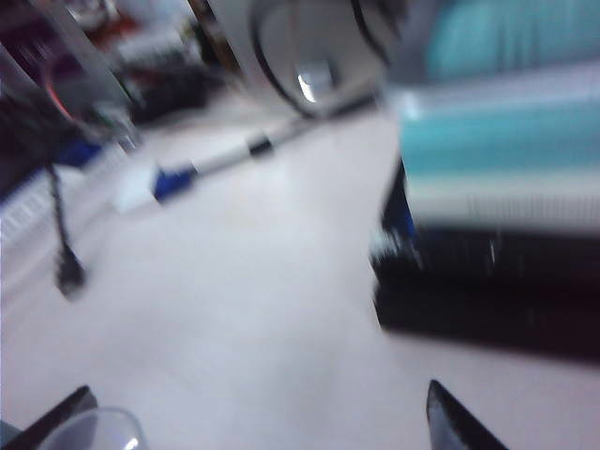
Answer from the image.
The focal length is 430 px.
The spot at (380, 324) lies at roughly 239 mm from the camera.
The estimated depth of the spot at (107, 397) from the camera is 273 mm.
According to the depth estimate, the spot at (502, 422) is 186 mm from the camera.
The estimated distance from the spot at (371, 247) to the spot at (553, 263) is 79 mm.
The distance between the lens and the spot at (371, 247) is 216 mm.
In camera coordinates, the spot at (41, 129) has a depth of 663 mm.
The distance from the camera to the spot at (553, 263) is 175 mm.
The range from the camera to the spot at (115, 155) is 506 mm.
